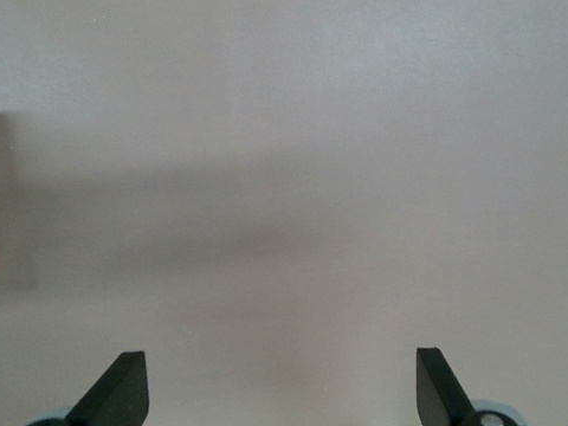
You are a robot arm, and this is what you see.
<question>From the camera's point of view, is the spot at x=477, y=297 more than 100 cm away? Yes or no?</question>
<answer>no</answer>
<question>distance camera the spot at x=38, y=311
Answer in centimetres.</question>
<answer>70.7 cm</answer>
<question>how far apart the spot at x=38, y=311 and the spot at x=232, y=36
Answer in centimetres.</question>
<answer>49.4 cm</answer>
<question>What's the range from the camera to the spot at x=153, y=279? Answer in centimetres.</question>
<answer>67.7 cm</answer>
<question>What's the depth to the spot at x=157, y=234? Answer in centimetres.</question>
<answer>65.9 cm</answer>
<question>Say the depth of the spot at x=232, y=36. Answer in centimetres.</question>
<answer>58.0 cm</answer>
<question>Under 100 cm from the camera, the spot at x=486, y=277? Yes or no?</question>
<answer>yes</answer>
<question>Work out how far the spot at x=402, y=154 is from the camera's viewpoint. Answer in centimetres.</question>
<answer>59.8 cm</answer>
